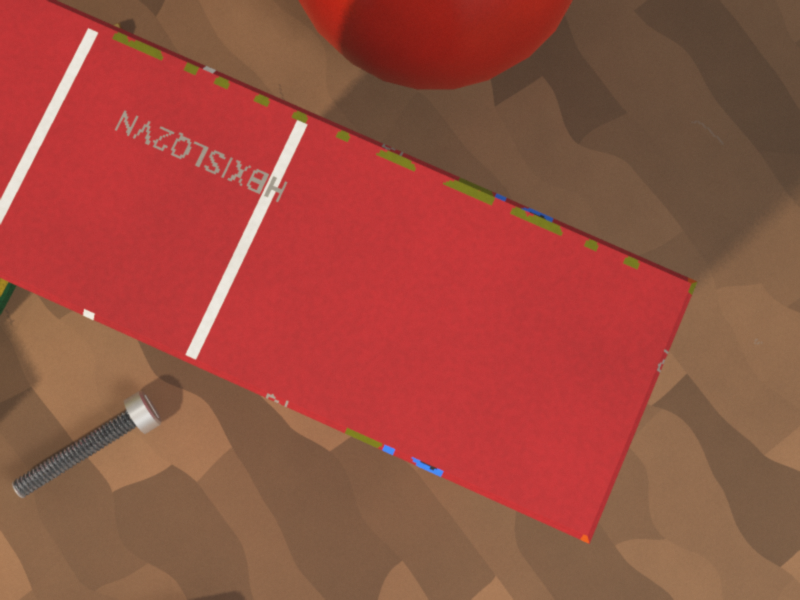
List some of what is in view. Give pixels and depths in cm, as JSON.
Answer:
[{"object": "box", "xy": [325, 267], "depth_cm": 14.0}]

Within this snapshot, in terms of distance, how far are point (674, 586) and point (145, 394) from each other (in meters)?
0.161

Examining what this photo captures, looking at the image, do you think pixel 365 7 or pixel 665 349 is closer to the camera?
pixel 665 349

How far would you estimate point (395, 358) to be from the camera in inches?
5.45

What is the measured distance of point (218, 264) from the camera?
0.458ft

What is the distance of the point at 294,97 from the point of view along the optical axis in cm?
32.3

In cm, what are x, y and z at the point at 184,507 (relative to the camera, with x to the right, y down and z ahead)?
(-6.2, 5.9, 30.5)

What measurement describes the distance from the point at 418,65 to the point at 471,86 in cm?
5.1

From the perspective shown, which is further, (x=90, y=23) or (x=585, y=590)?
(x=585, y=590)

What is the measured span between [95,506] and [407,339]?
196mm

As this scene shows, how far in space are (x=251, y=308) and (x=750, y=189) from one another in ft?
0.733

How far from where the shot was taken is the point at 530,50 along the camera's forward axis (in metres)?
0.286

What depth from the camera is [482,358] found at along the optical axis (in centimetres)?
13.9

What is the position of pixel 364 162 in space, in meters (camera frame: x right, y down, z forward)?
(-0.005, -0.018, 0.142)

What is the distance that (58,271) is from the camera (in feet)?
0.456

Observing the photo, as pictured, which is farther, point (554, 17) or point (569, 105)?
point (569, 105)

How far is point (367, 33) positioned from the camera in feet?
0.889

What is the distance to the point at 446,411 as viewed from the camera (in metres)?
0.138
